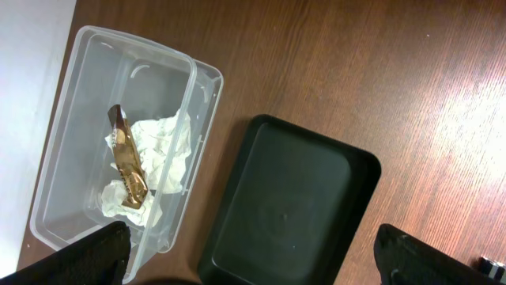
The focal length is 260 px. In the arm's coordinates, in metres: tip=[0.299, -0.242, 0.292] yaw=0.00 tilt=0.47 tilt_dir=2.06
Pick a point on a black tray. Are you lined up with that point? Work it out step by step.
Black tray: pixel (303, 180)
Spot straight below the gripper: (297, 163)
Offset right in the picture ≈ 0.009 m
Offset up in the picture ≈ -0.027 m
Picture right, in the arm's axes = (cos(yaw), sin(yaw)) = (cos(0.00), sin(0.00)) = (1.000, 0.000)
Picture up, in the arm's axes = (-sin(yaw), cos(yaw)) = (0.000, 1.000)
Move = offset right · picture right + offset up · picture up = 0.009 · (1.000, 0.000) + (-0.027) · (0.000, 1.000) = (0.009, -0.027) m
Target = tip + move = (0.299, -0.242) + (0.009, -0.027) = (0.308, -0.269) m
Length of the move = √(0.009² + (-0.027)²) = 0.028 m
Lined up (within 0.02 m)? 0.028 ≥ 0.02, so no
